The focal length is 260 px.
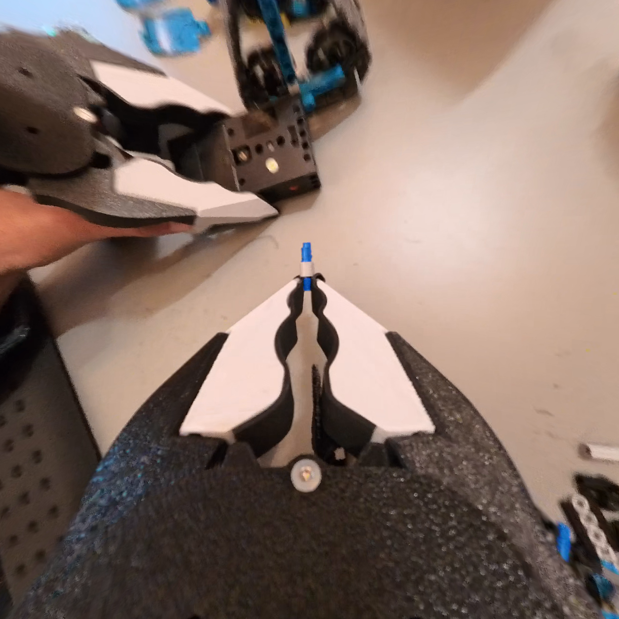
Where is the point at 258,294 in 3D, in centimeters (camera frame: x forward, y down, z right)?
(20.3, -1.1, -4.0)

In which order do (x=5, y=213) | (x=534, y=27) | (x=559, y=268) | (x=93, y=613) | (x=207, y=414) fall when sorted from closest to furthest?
(x=93, y=613), (x=207, y=414), (x=5, y=213), (x=559, y=268), (x=534, y=27)

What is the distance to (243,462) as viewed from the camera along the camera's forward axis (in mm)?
57

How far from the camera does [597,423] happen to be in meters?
0.149

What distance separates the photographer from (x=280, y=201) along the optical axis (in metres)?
0.208

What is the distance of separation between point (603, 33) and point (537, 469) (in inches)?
11.26

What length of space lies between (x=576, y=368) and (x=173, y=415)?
213 mm

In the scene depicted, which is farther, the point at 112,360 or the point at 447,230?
the point at 112,360

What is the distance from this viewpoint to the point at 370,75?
0.205 metres

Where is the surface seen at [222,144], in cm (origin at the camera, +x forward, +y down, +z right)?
(18.5, -11.8, -6.2)

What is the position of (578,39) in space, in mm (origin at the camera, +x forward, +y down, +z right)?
(176, -183, 183)

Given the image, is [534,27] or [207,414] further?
[534,27]

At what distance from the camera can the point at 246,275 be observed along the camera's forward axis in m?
0.207

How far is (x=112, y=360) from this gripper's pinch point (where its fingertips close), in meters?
0.190

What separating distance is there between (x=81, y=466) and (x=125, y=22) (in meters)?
0.418

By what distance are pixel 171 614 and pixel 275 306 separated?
0.086m

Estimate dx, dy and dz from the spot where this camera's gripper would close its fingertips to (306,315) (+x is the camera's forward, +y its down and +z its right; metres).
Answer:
(0.040, 0.020, -0.002)

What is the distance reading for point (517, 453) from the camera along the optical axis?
0.507 feet

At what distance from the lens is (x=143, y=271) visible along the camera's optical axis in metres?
0.227

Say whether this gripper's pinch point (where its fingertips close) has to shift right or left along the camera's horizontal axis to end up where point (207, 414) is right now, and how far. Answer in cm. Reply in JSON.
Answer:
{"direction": "left", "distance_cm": 2.5}

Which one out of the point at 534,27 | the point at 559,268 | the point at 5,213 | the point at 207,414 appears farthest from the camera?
the point at 534,27

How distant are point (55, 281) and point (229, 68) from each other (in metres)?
0.254

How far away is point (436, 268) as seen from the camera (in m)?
0.178

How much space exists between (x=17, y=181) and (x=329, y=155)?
185mm

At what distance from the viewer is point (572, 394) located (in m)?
0.153

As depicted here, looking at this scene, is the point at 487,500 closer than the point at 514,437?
Yes

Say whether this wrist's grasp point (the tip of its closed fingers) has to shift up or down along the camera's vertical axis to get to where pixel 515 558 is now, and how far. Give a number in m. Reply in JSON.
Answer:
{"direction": "down", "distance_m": 0.055}
